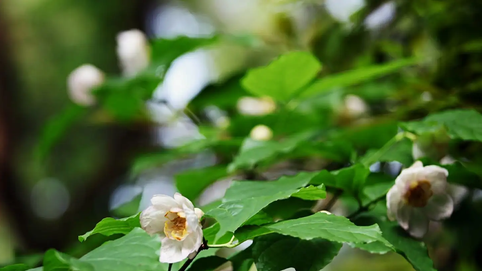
> How far from the camera would you say the white flower with yellow center at <420, 198> is?
0.492 m.
> How far back from the lens is the green leaf at <354, 77>?
0.589 m.
> Give the depth of the flower bud at <132, 51> relative to the camera.
0.775 m.
